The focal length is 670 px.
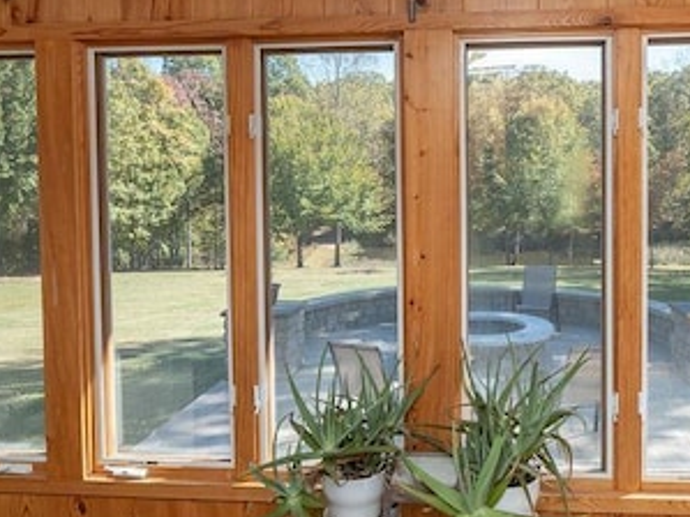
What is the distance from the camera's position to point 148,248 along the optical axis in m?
2.56

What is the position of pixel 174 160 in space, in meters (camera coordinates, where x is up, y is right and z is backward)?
(0.36, -0.60, -2.50)

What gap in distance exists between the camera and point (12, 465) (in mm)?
2671

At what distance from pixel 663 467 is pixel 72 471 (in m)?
2.06

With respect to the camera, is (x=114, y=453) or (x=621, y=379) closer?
(x=621, y=379)

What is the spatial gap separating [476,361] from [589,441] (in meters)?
0.48

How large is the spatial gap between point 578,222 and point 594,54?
0.58 metres

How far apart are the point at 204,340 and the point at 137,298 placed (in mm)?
290

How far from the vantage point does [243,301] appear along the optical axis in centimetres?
245

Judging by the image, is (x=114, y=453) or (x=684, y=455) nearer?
(x=684, y=455)

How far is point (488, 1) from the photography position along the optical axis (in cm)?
212

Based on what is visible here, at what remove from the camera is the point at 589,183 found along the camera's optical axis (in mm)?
2204

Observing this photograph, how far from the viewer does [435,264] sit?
2247 millimetres

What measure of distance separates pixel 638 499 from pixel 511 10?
5.46 ft

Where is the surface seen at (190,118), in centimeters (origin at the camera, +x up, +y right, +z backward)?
(51, -54, -247)

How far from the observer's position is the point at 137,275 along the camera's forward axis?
258cm

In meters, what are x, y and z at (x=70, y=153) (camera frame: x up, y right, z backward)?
(0.38, -0.95, -2.49)

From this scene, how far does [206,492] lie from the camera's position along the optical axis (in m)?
2.48

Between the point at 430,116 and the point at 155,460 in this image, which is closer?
the point at 430,116

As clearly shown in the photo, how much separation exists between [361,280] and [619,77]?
3.70 feet

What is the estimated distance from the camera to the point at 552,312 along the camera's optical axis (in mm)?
2278
